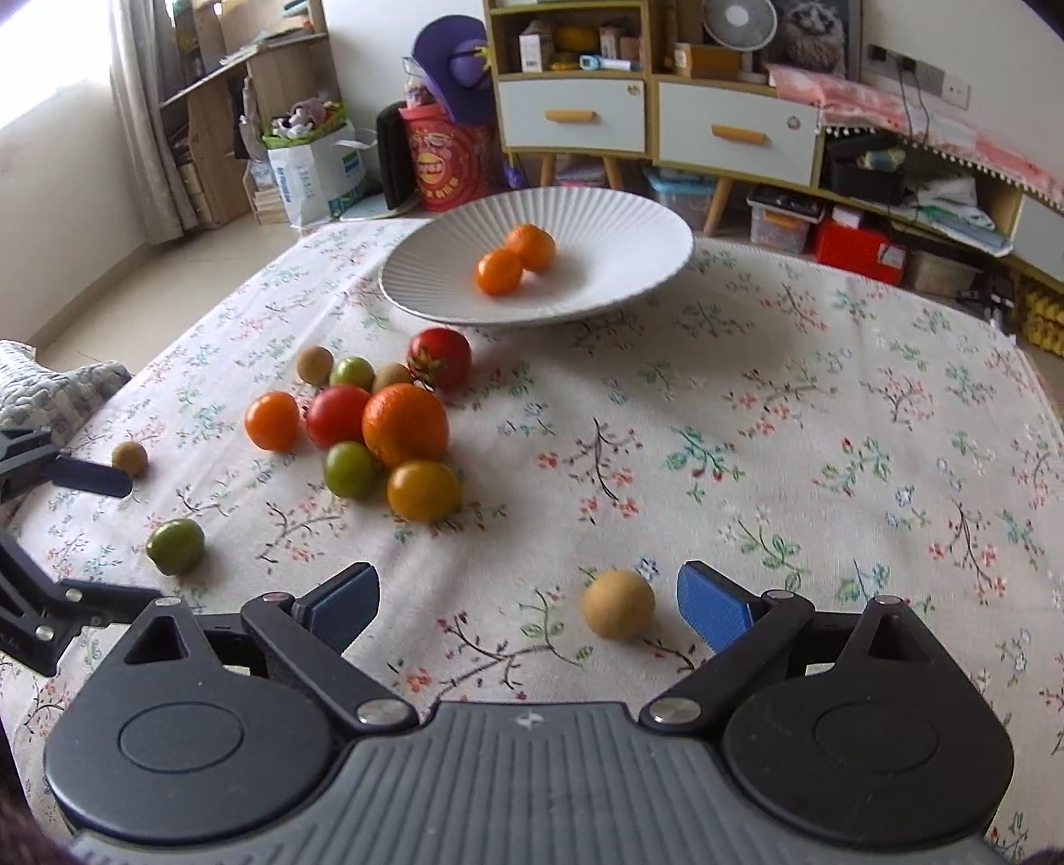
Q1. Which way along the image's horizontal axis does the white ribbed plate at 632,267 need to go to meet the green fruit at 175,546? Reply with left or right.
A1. Left.

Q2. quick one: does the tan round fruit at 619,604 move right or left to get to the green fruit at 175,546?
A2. Left.

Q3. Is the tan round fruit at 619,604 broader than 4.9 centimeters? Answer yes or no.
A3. No.

